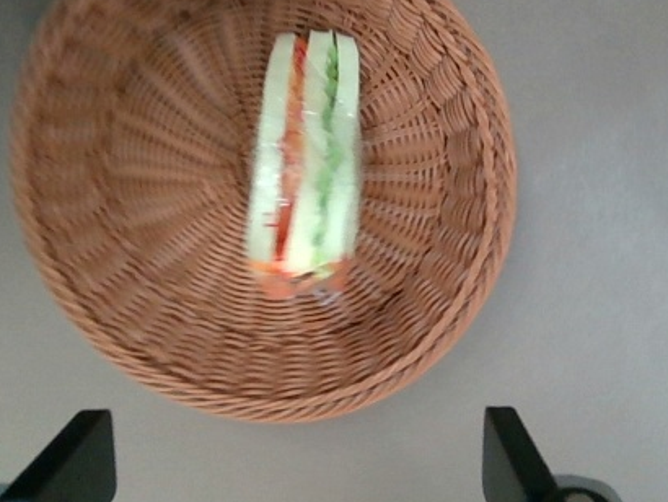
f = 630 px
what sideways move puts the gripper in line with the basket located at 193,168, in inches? 4.2 left
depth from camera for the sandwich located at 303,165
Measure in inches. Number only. 11.9
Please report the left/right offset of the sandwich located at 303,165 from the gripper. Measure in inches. 1.0 left
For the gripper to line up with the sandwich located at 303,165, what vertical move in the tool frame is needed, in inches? 1.9 up
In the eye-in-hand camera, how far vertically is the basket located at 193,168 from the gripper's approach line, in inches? 1.5 up
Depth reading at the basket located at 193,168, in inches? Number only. 15.7
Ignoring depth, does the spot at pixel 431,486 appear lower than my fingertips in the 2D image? yes
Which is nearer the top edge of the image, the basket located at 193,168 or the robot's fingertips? the basket located at 193,168
